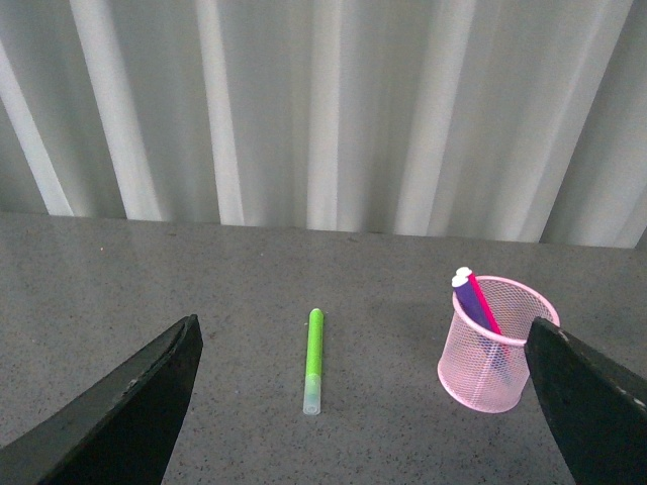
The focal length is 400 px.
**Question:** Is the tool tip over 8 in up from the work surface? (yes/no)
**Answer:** Yes

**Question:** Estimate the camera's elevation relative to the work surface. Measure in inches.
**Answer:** 12.6 in

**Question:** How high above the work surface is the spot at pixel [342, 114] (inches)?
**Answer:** 7.6 in

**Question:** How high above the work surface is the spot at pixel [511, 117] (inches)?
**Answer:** 7.4 in

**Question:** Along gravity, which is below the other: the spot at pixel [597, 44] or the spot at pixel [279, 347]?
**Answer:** The spot at pixel [279, 347]

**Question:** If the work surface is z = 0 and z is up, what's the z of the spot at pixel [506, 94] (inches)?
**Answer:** 8.7 in

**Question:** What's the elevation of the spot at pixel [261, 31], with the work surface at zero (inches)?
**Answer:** 11.3 in

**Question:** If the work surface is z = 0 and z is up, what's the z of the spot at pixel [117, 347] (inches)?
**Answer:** 0.0 in

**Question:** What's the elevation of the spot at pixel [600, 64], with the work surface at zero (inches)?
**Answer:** 10.6 in

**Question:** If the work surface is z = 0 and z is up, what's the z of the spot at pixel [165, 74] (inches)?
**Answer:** 9.0 in

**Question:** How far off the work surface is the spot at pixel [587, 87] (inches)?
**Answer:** 9.5 in

